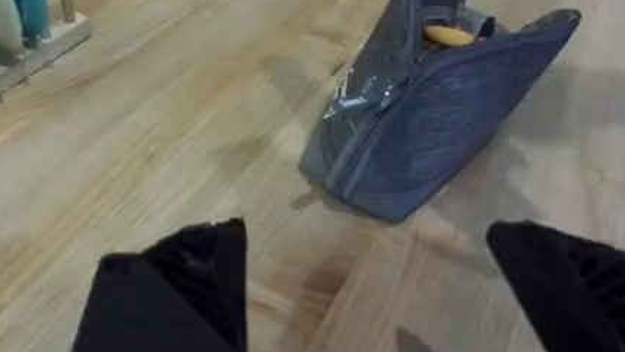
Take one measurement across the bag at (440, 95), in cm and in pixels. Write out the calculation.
Actual size ≈ 10.8 cm
Edges: (361, 48), (497, 129)
Size in pixels = √((497 - 361)² + (129 - 48)²) = 158 px
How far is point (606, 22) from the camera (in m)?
0.542
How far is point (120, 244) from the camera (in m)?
0.299
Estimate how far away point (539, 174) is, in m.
0.381
